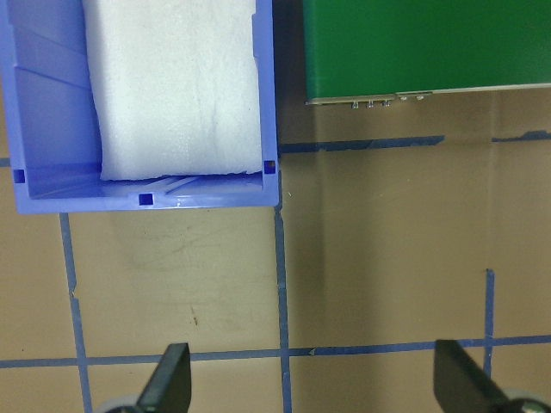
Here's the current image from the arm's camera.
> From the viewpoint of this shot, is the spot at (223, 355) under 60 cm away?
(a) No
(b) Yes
(b)
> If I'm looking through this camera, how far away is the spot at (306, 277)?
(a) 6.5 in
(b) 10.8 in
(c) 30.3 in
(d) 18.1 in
(d)
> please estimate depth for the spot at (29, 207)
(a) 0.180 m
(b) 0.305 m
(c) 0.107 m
(b)
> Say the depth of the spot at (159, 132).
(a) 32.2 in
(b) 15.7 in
(b)
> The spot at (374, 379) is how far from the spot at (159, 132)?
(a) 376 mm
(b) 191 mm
(a)
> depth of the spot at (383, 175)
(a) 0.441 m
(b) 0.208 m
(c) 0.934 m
(a)
